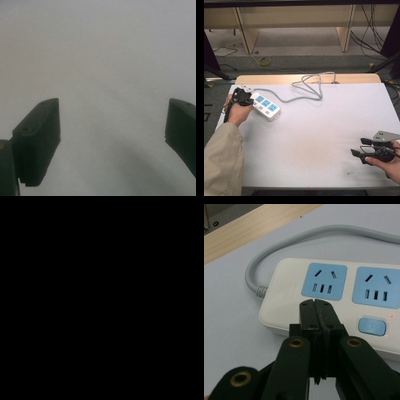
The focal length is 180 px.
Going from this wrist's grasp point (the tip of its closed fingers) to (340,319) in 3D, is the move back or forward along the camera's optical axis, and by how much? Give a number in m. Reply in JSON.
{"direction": "forward", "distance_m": 0.020}

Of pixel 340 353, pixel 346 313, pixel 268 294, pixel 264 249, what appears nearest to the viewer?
pixel 340 353

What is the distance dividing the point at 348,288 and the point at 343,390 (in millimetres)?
88

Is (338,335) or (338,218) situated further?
(338,218)

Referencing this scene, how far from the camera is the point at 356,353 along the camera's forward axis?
6.6 cm

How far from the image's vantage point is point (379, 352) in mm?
124

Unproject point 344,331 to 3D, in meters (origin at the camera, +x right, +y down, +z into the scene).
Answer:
(0.019, 0.014, 0.082)

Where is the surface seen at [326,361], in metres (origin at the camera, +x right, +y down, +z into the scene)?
(0.011, 0.026, 0.079)

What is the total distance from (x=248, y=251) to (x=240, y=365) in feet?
0.47

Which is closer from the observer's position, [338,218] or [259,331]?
[259,331]

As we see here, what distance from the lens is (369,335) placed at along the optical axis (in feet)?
0.41

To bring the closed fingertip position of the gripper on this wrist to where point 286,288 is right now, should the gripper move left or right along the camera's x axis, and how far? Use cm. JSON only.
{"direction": "left", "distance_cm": 2.1}

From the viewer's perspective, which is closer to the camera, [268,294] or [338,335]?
[338,335]

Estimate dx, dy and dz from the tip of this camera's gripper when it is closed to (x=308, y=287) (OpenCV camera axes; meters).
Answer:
(-0.003, -0.020, 0.038)

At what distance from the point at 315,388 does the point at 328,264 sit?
0.10 meters

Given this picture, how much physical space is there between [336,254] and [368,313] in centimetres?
9.1

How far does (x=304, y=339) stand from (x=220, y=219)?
1.90 metres

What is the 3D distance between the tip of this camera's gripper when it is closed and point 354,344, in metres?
0.04

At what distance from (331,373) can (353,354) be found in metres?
0.02

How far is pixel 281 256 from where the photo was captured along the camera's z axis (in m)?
0.21

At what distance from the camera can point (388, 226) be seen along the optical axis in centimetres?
19.5

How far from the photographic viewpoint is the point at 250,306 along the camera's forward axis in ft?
0.64

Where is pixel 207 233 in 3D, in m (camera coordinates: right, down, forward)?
(-0.805, -0.590, 1.493)

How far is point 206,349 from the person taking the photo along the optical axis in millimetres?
184

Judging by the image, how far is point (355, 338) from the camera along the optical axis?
0.07m

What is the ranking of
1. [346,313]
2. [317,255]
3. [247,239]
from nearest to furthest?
[346,313], [317,255], [247,239]

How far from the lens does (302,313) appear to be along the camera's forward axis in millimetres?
95
